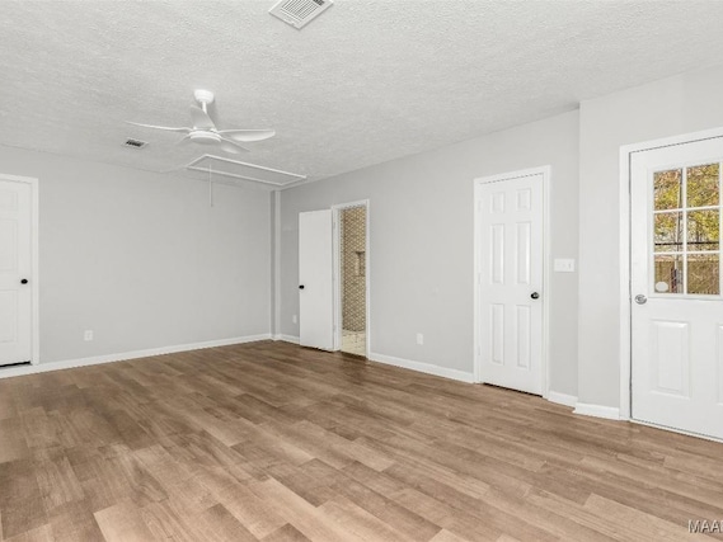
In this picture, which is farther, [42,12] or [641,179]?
[641,179]

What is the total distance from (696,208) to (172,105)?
4.19 m

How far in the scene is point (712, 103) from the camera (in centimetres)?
270

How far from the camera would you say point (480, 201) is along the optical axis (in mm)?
4119

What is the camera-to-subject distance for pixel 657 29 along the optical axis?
2298mm

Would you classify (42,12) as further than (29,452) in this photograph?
No

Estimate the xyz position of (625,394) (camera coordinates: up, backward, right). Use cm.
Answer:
(-98, -306, 210)

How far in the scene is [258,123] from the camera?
3726mm

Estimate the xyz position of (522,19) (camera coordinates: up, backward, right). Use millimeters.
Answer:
(1439, -2207, 923)

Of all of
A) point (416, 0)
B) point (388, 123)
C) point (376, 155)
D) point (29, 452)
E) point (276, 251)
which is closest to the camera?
point (416, 0)

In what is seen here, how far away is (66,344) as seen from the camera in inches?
191

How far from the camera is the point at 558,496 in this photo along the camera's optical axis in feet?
6.64

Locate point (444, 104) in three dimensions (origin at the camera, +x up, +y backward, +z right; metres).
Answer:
(1.44, -3.34, 0.71)

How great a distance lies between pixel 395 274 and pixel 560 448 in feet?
9.32

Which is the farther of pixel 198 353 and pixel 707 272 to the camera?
pixel 198 353

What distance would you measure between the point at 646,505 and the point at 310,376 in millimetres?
3192

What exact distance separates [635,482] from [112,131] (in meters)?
5.13

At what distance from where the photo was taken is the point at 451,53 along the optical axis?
8.36ft

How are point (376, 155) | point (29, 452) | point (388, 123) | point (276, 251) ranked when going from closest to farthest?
point (29, 452)
point (388, 123)
point (376, 155)
point (276, 251)

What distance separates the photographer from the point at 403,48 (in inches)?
98.0

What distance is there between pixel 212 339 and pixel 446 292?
12.6ft

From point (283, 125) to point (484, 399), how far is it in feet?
10.7

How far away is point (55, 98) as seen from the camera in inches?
124
